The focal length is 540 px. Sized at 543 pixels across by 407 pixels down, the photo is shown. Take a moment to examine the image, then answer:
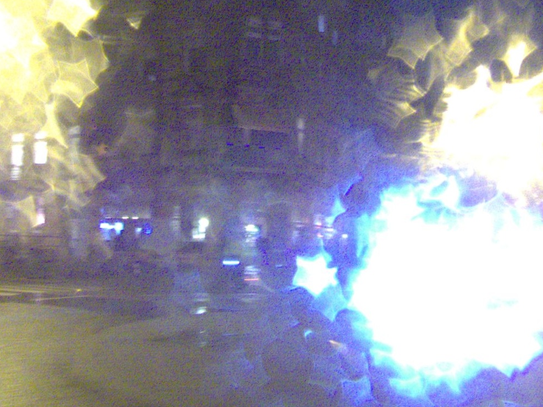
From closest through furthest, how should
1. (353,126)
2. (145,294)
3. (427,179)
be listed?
(145,294) < (353,126) < (427,179)

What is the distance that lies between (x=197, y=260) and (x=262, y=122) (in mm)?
6555

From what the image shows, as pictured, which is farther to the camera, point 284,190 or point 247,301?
point 284,190

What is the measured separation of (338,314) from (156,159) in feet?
57.6

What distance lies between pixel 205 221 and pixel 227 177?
2.16 metres

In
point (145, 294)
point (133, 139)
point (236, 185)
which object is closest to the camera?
point (145, 294)

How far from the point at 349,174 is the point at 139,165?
1431 centimetres

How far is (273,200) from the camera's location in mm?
24885

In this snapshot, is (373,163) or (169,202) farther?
(373,163)

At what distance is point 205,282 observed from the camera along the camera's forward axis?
59.5 ft

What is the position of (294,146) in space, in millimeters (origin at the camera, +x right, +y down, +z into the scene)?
(1087, -2675, 26851)

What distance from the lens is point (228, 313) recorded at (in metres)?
9.31

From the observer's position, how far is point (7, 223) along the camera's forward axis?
1197 inches

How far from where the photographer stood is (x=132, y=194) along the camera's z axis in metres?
26.3

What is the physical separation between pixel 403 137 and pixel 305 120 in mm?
20454

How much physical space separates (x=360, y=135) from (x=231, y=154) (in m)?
15.3

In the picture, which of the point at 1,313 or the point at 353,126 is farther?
the point at 353,126

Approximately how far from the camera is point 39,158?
2917 cm

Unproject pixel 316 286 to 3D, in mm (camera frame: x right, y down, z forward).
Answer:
(1499, 2701, 18260)

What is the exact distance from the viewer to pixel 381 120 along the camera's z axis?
43.0 meters

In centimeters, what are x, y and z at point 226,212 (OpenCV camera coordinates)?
(-206, 41, 2412)

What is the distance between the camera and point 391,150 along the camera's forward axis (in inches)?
1803

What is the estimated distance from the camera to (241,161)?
23.6 metres
